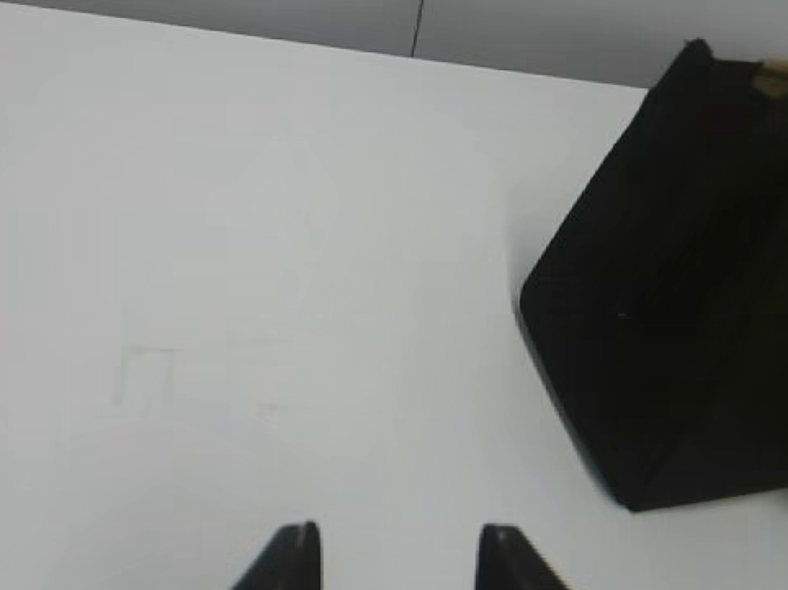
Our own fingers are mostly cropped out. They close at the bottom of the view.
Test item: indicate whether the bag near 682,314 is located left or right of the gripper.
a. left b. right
b. right
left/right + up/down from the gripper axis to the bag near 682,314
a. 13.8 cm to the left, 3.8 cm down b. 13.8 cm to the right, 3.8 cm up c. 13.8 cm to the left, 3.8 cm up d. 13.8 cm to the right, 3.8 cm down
d. 13.8 cm to the right, 3.8 cm down
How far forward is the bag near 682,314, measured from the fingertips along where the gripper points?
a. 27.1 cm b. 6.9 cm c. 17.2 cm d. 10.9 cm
a. 27.1 cm
